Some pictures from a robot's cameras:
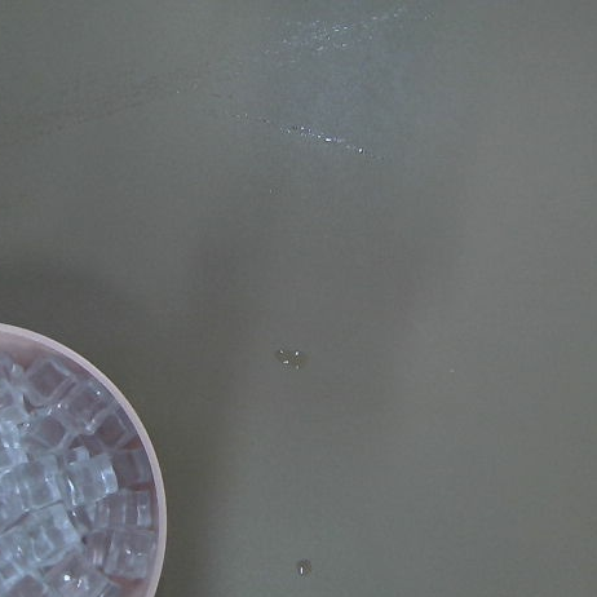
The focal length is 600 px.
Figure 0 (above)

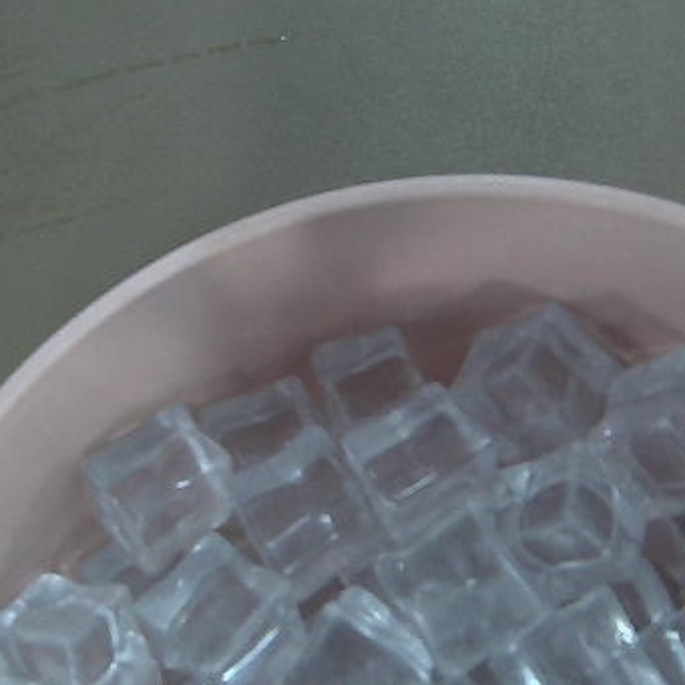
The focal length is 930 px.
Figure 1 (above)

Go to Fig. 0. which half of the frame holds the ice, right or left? left
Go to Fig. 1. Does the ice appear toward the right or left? left
